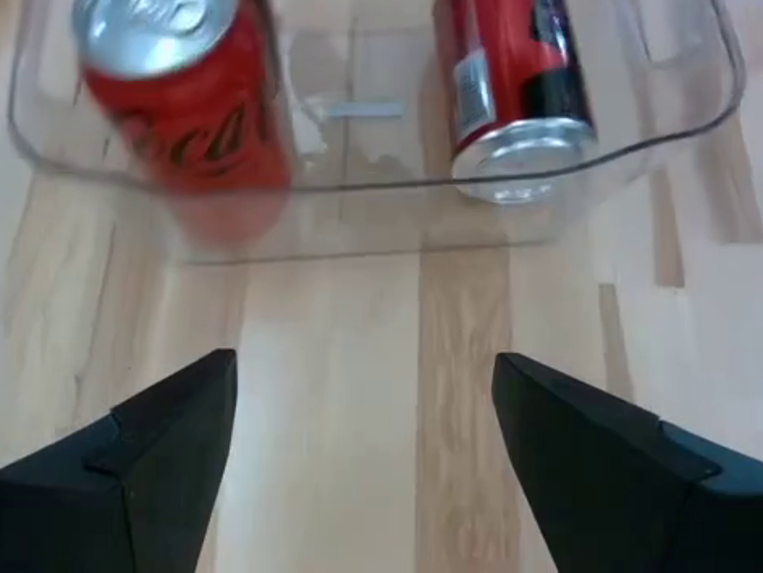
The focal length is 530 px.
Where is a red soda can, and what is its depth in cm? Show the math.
Position in the image: (524, 133)
Edge pixels: (447, 86), (580, 70)
Apparent size = sqrt((580 - 447)^2 + (86 - 70)^2) = 134 px
Real size ≈ 5.7 cm
Distance from the camera = focal length * real size / apparent size = 530 * 5.7 / 134 = 22.5 cm
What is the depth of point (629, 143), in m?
0.29
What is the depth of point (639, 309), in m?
0.26
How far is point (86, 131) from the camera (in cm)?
30.7
